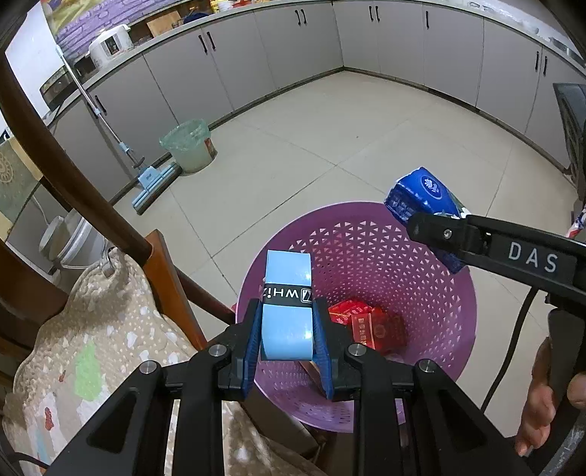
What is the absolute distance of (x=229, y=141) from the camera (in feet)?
4.06

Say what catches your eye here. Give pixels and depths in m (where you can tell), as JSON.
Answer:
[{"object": "light-blue roll", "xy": [287, 309], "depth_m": 0.112}, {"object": "grey cabinets", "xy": [289, 43]}, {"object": "purple basket", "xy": [369, 235], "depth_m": 0.267}, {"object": "mop", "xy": [152, 182], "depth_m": 1.034}, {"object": "green bucket", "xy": [188, 146], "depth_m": 0.988}]

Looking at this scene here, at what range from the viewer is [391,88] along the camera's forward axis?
4.463 ft

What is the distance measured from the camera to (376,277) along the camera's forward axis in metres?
0.33

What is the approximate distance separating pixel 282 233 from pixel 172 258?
2.436 feet

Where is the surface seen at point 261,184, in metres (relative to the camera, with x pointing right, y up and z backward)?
(-0.131, 0.221, -0.947)

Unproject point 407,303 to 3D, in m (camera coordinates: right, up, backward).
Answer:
(0.166, -0.094, -0.300)

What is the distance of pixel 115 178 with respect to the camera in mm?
1107

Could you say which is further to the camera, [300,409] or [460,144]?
[460,144]

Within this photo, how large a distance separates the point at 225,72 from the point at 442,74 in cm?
146.5

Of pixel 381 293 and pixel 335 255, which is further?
pixel 381 293

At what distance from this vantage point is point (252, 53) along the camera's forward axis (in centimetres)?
118.8

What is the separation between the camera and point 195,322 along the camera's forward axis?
0.20 meters

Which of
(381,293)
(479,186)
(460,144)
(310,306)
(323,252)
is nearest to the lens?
(310,306)

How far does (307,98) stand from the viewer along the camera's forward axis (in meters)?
1.41

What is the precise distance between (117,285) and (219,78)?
1.47m

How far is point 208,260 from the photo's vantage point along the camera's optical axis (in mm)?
778

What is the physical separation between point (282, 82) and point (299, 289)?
1821mm
